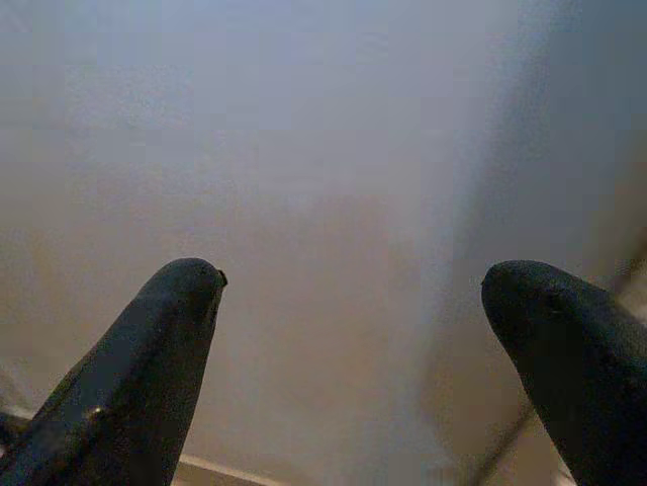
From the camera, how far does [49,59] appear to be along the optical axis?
269 millimetres

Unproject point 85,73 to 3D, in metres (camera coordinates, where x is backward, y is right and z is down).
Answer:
(-0.269, -0.157, -0.109)

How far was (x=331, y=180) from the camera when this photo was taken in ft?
0.905

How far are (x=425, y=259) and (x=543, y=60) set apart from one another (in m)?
0.145

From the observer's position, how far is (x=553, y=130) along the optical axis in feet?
0.729

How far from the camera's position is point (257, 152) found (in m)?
0.275

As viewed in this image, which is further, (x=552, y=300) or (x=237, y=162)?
(x=237, y=162)

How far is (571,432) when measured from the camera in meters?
0.074

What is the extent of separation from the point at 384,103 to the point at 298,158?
0.067 metres

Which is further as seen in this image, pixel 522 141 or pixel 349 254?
pixel 349 254

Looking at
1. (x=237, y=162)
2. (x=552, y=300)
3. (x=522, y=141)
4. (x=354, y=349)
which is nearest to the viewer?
(x=552, y=300)

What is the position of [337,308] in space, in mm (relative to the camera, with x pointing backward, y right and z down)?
(-350, 11, 59)

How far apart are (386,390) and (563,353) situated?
35.6 centimetres

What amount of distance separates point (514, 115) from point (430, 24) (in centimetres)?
6.7

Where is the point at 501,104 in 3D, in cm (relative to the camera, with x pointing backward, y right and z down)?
(-22.1, 9.6, -7.2)

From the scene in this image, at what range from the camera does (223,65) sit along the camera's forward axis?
0.243m

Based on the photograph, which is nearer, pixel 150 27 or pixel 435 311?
pixel 150 27

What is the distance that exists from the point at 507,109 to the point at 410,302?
0.531 ft

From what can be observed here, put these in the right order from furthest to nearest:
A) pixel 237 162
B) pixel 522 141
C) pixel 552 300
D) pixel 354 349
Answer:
pixel 354 349
pixel 237 162
pixel 522 141
pixel 552 300

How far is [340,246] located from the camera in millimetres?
309

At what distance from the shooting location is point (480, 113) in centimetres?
22.6

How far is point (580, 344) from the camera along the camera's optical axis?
0.225ft
